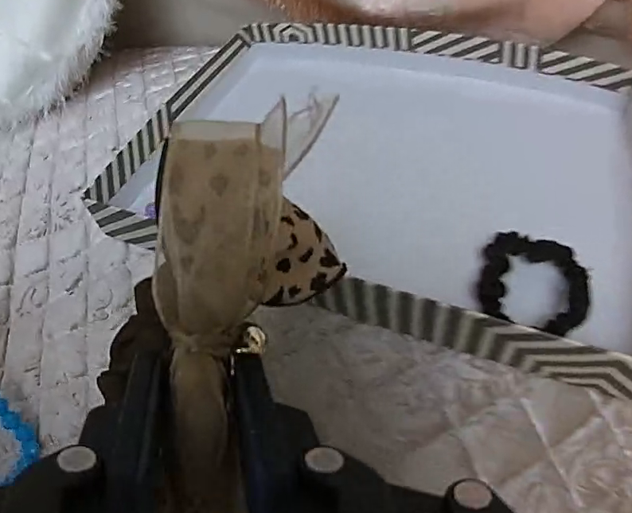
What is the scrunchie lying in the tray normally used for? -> It is normally used to tie back hair.
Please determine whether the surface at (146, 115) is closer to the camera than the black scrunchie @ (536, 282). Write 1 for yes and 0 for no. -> 0
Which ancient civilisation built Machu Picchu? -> Machu Picchu was built by the Inca in the 15th century.
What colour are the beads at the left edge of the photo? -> The beads are bright blue.
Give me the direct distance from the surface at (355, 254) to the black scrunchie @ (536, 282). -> 98 mm
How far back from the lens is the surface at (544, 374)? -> 202 mm
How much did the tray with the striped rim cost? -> I can't tell the tray's price from the photo.
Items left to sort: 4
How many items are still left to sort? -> 4 items
